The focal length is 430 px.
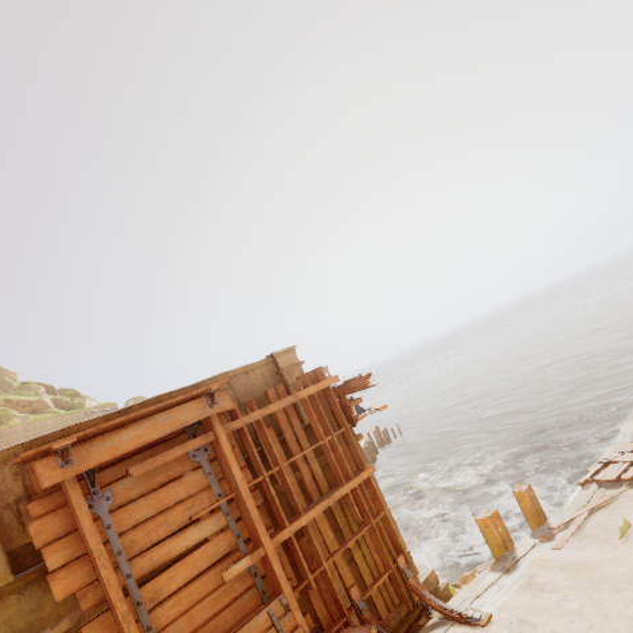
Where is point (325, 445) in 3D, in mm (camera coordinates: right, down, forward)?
(169, 2397, 7667)

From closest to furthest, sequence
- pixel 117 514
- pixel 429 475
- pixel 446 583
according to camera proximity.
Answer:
pixel 117 514
pixel 446 583
pixel 429 475

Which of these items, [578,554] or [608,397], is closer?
[578,554]

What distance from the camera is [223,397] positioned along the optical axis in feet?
21.3

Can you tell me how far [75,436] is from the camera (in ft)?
16.3

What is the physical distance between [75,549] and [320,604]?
12.6 ft

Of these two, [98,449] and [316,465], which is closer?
[98,449]

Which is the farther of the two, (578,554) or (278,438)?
(578,554)

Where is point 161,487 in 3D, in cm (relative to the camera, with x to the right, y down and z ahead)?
(-217, 242, 584)

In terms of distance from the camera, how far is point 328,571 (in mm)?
6632

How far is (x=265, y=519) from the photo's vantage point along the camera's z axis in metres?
6.55

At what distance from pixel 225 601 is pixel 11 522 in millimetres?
2919

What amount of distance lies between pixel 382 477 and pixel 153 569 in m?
27.3

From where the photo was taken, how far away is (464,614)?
6.77m

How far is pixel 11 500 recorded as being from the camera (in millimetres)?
4992

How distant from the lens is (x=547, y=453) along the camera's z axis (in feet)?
70.2

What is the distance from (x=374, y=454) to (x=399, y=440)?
8906 mm

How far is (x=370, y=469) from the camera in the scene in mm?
7955

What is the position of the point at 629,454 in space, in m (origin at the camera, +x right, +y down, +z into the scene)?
(10.10, 4.54, 13.50)

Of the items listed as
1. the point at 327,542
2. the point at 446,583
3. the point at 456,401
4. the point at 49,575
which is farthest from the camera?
the point at 456,401

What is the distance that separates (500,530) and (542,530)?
1452mm

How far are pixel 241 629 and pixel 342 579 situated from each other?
2.15 metres

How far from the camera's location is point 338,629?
656 cm
